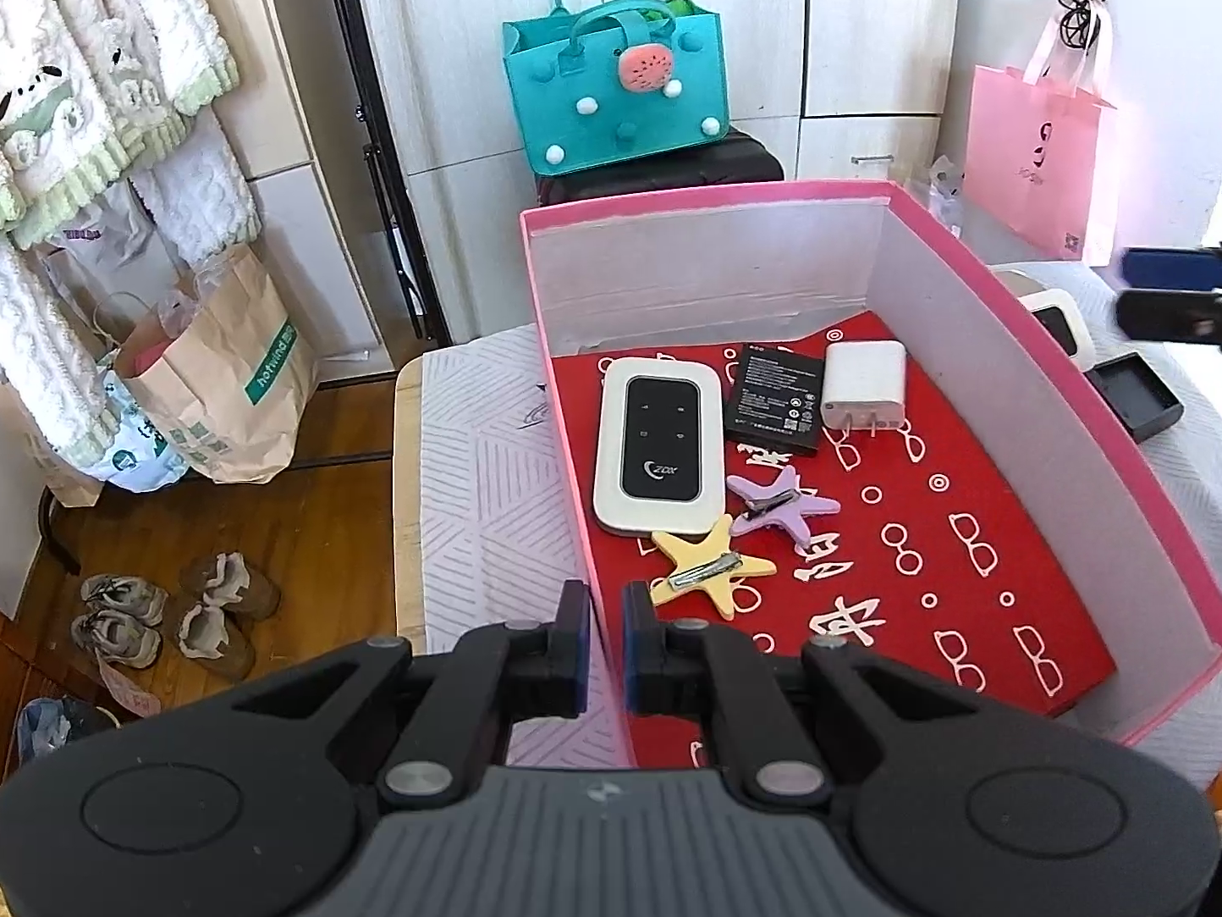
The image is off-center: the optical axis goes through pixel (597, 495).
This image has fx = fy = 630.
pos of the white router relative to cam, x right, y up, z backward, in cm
(2.6, -0.4, -28.7)
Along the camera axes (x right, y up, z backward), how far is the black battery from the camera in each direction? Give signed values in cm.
(8.8, 2.3, -30.9)
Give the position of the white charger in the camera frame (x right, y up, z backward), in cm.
(12.8, 2.9, -28.6)
